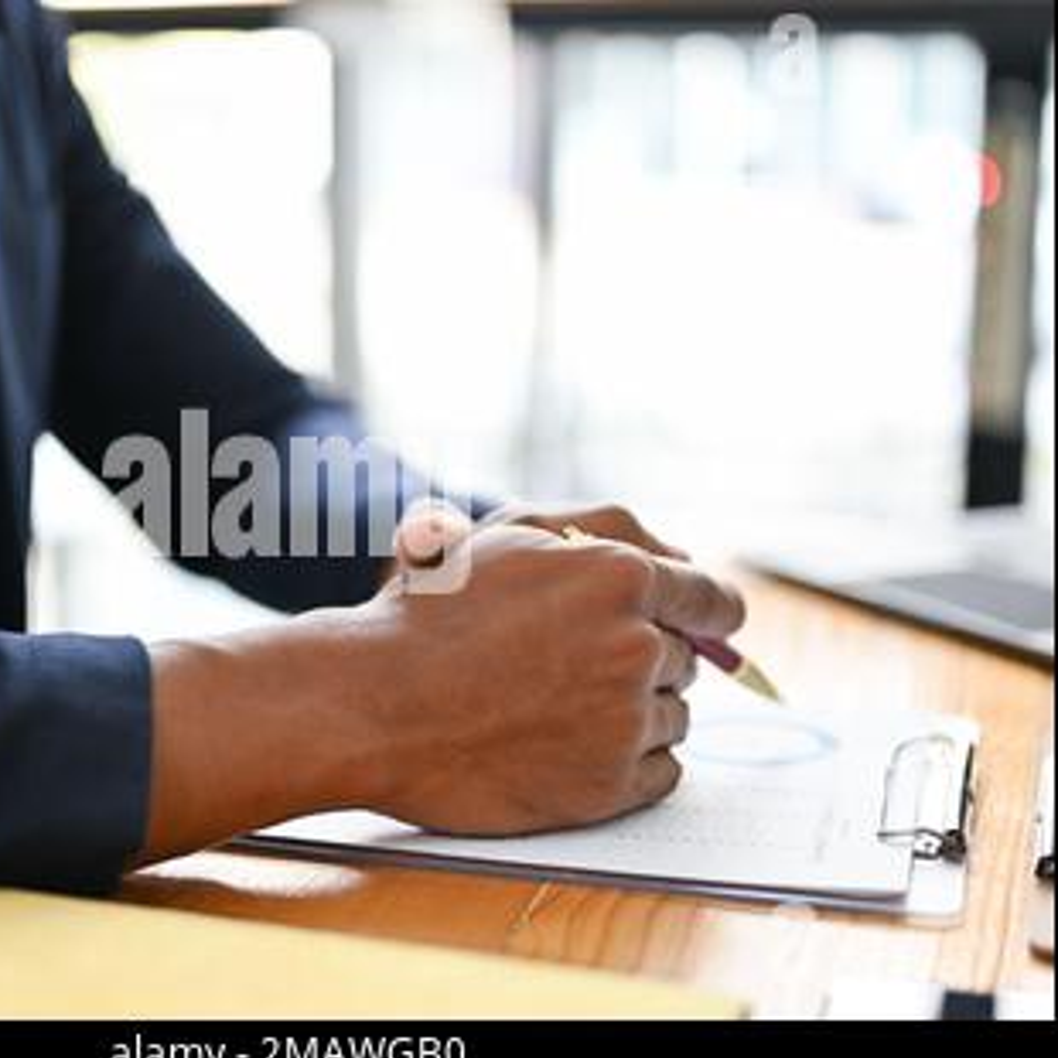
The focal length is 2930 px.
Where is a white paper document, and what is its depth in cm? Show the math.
Location: (715, 820)
Edges: (257, 841), (960, 732)
Size in pixels = sqrt((960 - 257)^2 + (841 - 732)^2) = 711 px
Real size: about 26.1 cm
Distance from the camera = focal length * real size / size in pixels = 2930 * 26.1 / 711 = 107.6 cm
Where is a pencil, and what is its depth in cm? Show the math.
Location: (718, 653)
Edges: (564, 530), (783, 701)
Size in pixels = sqrt((783 - 564)^2 + (701 - 530)^2) = 278 px
Real size: about 11.3 cm
Distance from the camera = focal length * real size / size in pixels = 2930 * 11.3 / 278 = 119.1 cm
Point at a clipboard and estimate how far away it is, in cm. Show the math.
Location: (592, 854)
Edges: (250, 848), (974, 813)
Size in pixels = sqrt((974 - 250)^2 + (848 - 813)^2) = 725 px
Real size: about 26.4 cm
Distance from the camera = focal length * real size / size in pixels = 2930 * 26.4 / 725 = 106.7 cm
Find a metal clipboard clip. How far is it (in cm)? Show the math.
Location: (930, 796)
Edges: (926, 858), (936, 735)
Size in pixels = sqrt((936 - 926)^2 + (858 - 735)^2) = 123 px
Real size: about 4.6 cm
Distance from the camera = focal length * real size / size in pixels = 2930 * 4.6 / 123 = 109.6 cm
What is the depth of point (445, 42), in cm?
200.4
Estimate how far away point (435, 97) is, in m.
2.05
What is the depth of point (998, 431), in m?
1.82
